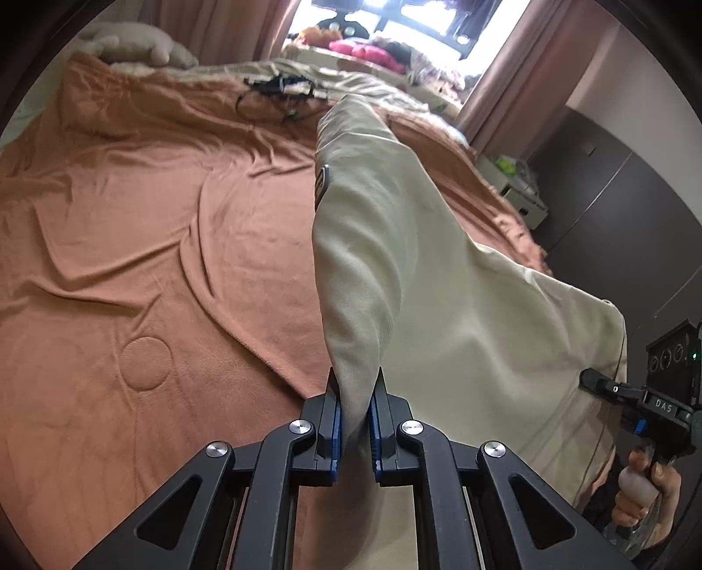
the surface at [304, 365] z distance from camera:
248 mm
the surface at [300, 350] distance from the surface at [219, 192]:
286 mm
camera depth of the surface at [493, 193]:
738 mm
